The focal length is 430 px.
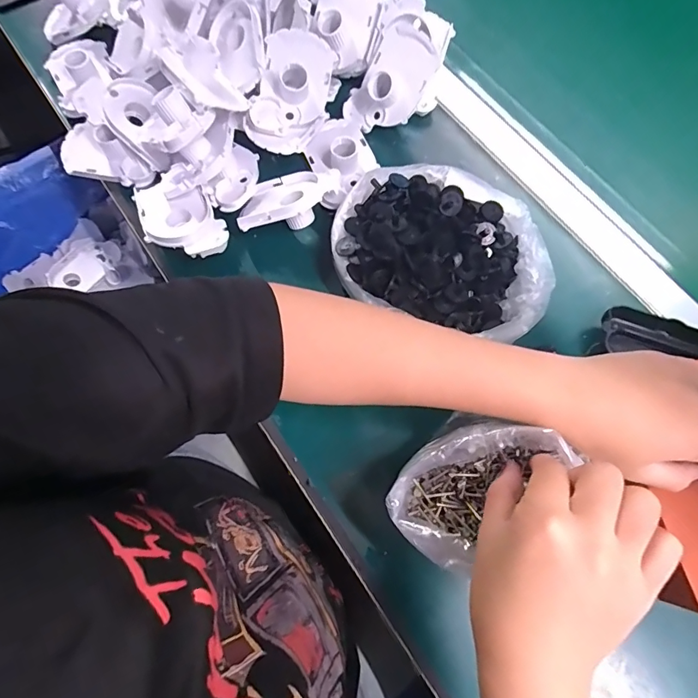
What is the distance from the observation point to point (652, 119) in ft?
4.632

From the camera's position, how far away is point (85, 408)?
0.196 meters

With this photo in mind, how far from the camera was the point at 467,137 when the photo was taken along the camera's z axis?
45.5 centimetres

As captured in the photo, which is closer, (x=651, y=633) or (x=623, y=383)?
(x=623, y=383)

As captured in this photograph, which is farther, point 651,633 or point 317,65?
point 317,65

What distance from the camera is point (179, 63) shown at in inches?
15.40

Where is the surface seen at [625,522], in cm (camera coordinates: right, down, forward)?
(13.3, 8.3, 20.9)

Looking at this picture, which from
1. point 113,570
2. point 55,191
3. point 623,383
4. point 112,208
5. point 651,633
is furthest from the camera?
point 112,208

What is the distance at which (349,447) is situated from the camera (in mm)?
362

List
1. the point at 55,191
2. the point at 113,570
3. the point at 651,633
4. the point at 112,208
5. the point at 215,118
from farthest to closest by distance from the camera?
the point at 112,208 > the point at 55,191 > the point at 215,118 > the point at 651,633 > the point at 113,570

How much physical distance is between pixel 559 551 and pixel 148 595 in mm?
185

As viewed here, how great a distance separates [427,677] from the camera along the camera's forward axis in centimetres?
32.2

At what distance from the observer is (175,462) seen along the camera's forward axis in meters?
0.510

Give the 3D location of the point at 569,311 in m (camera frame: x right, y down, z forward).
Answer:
(0.200, -0.034, 0.394)

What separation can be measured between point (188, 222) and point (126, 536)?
0.959 ft

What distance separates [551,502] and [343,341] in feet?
0.451

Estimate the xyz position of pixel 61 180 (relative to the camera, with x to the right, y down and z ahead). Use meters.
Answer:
(-0.434, -0.254, 0.655)

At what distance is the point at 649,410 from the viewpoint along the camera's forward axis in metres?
0.245

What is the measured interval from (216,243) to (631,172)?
5.387ft

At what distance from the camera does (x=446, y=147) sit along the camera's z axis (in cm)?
45.8

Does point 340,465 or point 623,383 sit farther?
point 340,465

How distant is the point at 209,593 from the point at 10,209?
68.8 centimetres

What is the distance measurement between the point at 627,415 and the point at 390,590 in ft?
0.708
